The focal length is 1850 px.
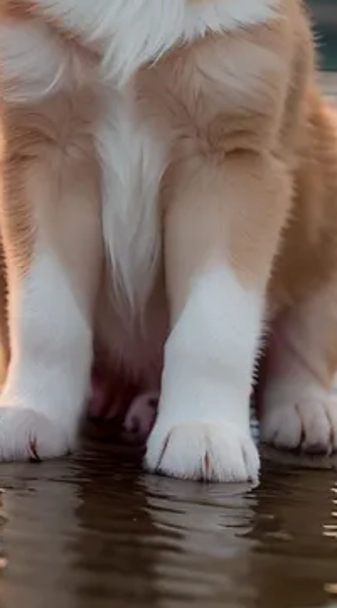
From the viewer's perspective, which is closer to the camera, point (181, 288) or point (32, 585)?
point (32, 585)

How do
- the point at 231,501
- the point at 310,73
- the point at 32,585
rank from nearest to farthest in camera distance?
the point at 32,585 < the point at 231,501 < the point at 310,73

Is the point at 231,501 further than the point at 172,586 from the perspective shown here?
Yes

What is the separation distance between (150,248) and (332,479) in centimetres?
52

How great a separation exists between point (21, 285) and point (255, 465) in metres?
0.53

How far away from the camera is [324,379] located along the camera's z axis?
376cm

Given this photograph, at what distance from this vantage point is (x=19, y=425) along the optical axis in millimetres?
3234

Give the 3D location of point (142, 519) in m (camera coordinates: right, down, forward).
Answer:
(-0.04, 0.33, 2.83)

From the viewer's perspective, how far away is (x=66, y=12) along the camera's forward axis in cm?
322

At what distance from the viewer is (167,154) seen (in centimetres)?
324

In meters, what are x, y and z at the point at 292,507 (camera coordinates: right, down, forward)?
(0.20, 0.33, 3.02)

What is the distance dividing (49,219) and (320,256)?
729 millimetres

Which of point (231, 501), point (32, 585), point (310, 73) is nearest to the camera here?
point (32, 585)

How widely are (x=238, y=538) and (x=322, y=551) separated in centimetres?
13

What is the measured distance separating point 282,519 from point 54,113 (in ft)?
2.75

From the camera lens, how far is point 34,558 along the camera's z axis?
258 centimetres

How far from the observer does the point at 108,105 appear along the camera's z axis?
10.6 ft

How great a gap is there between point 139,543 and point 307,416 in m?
0.97

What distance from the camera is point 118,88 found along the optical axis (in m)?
3.19

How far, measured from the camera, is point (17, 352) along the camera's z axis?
131 inches

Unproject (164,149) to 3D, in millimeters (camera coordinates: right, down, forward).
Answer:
(-7, -271, 3229)

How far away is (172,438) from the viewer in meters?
3.15
